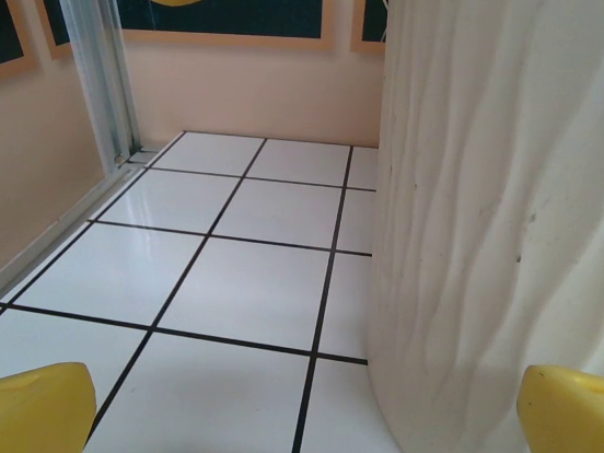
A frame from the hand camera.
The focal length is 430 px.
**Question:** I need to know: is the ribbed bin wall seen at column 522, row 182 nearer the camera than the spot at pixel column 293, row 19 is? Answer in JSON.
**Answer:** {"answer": true}

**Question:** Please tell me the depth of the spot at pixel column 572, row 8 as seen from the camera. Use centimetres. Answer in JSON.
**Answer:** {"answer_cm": 8.0}

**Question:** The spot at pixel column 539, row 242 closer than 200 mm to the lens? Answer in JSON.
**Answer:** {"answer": true}

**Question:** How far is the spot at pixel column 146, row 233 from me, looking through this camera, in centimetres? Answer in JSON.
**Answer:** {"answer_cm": 34.4}

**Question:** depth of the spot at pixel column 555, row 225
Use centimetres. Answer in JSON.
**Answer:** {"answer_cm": 9.7}

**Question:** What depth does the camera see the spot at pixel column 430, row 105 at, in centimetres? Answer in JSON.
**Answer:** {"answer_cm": 11.9}

